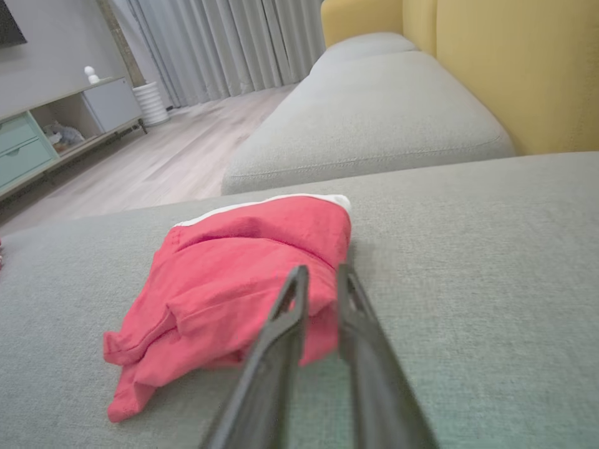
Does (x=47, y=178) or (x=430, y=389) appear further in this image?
(x=47, y=178)

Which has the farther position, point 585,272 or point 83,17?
point 83,17

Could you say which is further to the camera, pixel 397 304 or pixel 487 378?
pixel 397 304

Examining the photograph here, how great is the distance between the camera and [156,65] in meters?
3.716

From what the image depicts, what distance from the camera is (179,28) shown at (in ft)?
11.404

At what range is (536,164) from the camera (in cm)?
33.2

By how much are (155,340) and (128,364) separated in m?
0.040

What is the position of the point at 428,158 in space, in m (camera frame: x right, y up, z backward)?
(0.216, 0.111, -0.508)

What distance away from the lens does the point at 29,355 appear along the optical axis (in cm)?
24.2

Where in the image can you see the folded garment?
(236, 274)

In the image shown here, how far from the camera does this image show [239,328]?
5.56 inches

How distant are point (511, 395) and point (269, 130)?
2.218 ft

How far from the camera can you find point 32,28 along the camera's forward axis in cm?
240.1

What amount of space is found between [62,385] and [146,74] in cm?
400.1

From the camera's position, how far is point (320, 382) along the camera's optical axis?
16.6 cm

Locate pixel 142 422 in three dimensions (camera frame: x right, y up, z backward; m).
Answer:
(-0.092, -0.115, -0.173)

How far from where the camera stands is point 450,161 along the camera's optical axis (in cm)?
50.3

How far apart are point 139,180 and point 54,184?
0.850 metres
